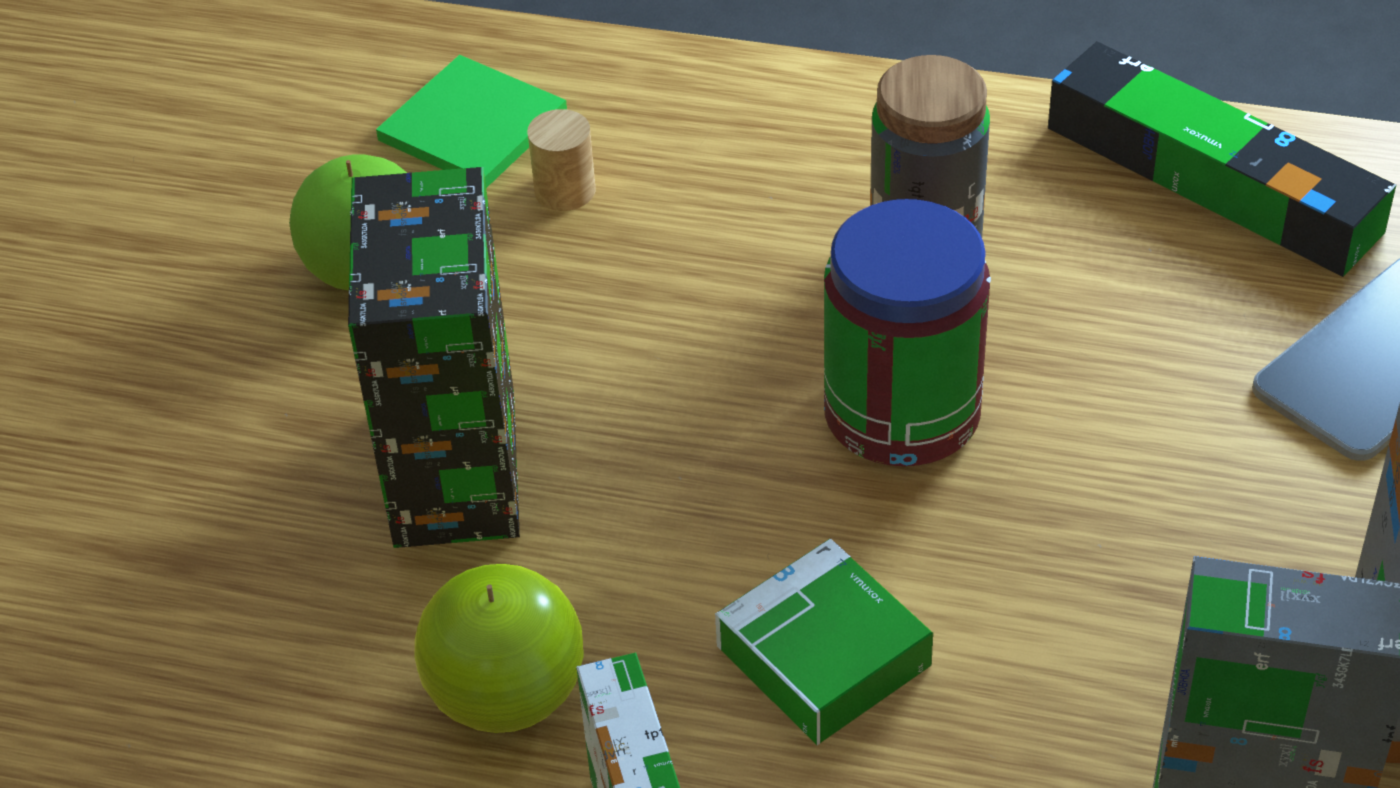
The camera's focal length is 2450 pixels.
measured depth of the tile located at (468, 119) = 1.45 m.
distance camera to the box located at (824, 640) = 1.16 m.
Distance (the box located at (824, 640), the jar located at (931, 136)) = 0.28 m.
